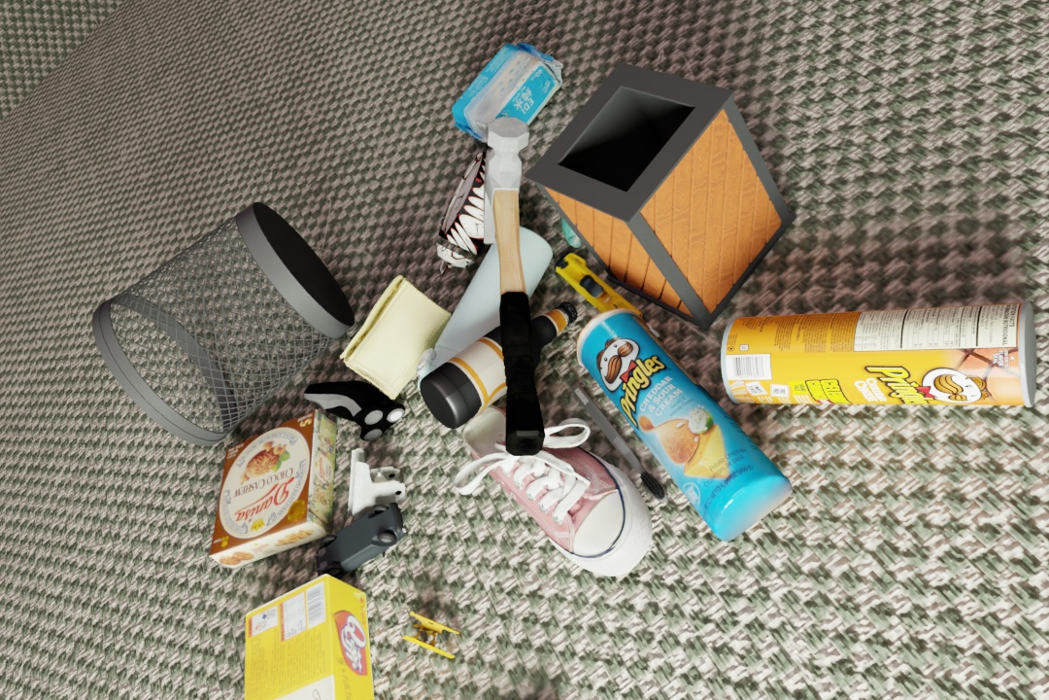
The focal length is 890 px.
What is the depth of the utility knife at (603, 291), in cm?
91.5
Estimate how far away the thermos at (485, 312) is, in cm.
94.9
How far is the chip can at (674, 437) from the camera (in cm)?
75.8
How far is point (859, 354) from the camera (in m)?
0.653
